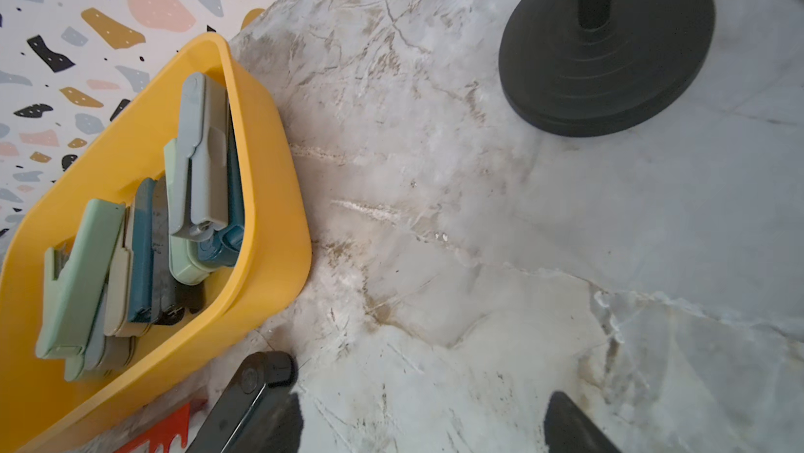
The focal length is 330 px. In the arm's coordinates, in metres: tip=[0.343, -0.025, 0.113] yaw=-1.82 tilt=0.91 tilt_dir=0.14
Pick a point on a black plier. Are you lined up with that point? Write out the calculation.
Black plier: pixel (246, 404)
Where the gripper would land if lowered straight down: (502, 386)
Gap right in the picture ≈ -0.163 m
Gap up in the picture ≈ -0.016 m
Picture right, in the arm's axes = (cos(yaw), sin(yaw)) = (cos(-1.82), sin(-1.82)) = (-0.247, -0.969)
Picture up, in the arm's axes = (-sin(yaw), cos(yaw)) = (0.969, -0.247)
Move = gap right × picture right + gap up × picture up = -0.163 × (-0.247, -0.969) + (-0.016) × (0.969, -0.247) = (0.025, 0.162) m
Goal = tip + move = (0.343, -0.025) + (0.025, 0.162) = (0.368, 0.137) m
Length of the move = √(0.025² + 0.162²) = 0.164 m
Lined up (within 0.02 m)? 0.164 ≥ 0.02, so no
